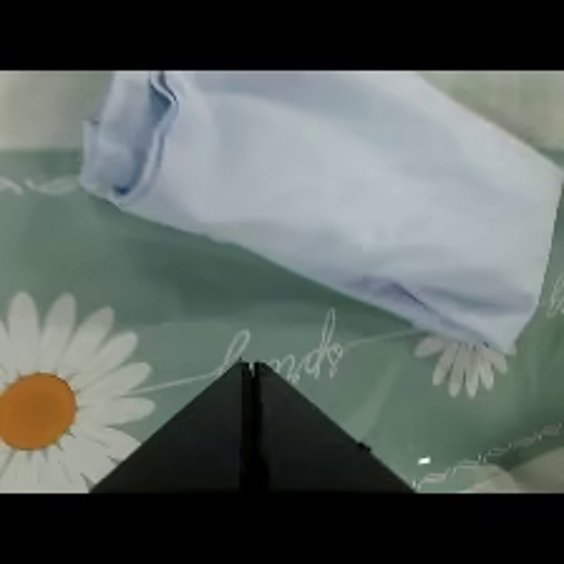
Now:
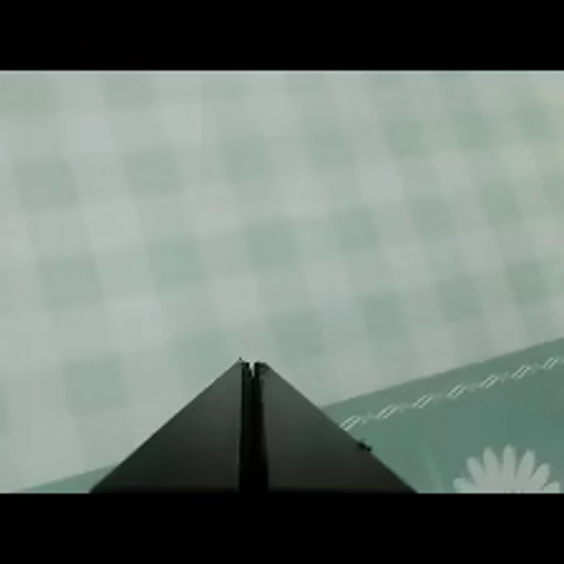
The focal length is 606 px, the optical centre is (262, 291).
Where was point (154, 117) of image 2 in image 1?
out of view
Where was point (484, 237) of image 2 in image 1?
out of view
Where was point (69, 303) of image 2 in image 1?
out of view
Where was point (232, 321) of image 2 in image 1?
out of view
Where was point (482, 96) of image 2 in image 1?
out of view
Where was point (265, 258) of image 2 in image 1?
out of view
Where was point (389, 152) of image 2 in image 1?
out of view
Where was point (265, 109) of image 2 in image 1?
out of view
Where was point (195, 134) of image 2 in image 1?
out of view
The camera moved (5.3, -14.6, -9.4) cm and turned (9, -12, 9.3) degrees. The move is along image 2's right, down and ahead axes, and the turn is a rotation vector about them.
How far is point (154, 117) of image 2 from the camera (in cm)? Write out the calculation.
Match in image 1: out of view, so can't triangulate
Depth by eye ≈ 49.0 cm
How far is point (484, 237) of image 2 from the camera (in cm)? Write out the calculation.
Match in image 1: out of view, so can't triangulate
Depth by eye ≈ 55.9 cm
